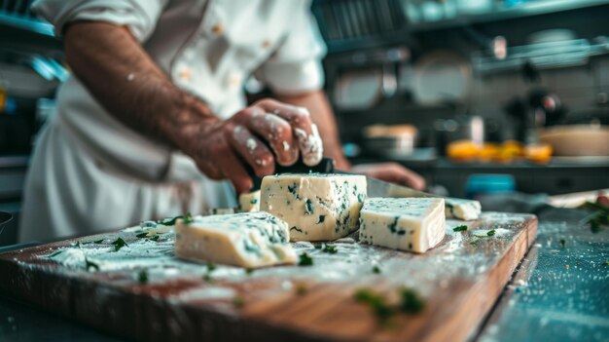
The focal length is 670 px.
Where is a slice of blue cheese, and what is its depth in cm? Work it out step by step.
Position in the image: (235, 240)
Endpoints: (175, 237), (291, 246)
Size in the image = √((291 - 175)² + (246 - 237)²) = 116 px
Actual size ≈ 10.0 cm
Depth = focal length × actual size / size in the image = 670 × 10.0 / 116 = 57.8 cm
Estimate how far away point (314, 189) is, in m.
0.674
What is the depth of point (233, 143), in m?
0.720
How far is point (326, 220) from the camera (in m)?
0.673
